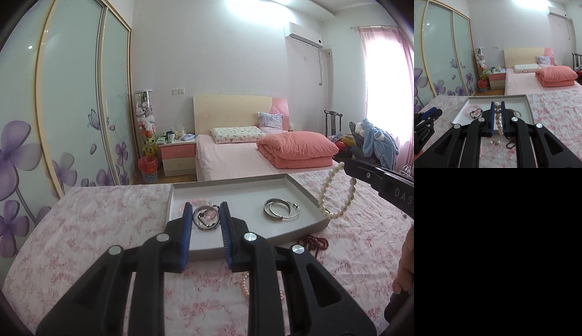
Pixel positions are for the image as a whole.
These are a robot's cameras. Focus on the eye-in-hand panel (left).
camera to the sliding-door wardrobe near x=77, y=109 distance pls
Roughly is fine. Approximately 0.8 m
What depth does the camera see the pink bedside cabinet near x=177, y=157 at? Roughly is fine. Approximately 2.0 m
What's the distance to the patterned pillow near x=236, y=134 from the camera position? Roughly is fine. Approximately 1.9 m
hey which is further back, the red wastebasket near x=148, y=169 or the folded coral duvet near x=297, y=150 The red wastebasket
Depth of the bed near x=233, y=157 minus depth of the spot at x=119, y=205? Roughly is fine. Approximately 1.1 m
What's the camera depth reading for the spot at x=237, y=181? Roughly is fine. Approximately 0.4 m
